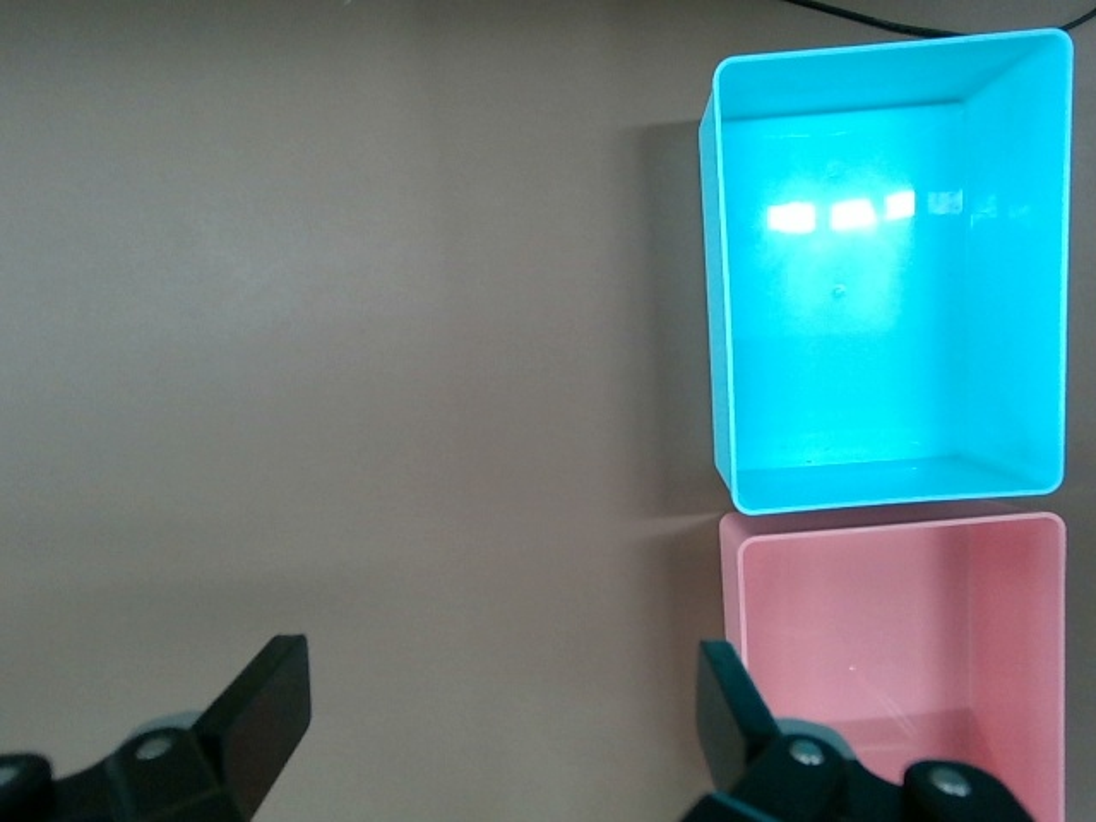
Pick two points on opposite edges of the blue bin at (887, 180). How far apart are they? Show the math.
Actual size ≈ 32.3 cm
Edge pixels: (883, 45), (905, 500)
Apparent size = √((905 - 883)² + (500 - 45)²) = 456 px
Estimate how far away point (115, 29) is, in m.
0.548
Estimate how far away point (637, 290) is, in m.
0.565
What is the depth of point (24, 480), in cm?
59.4
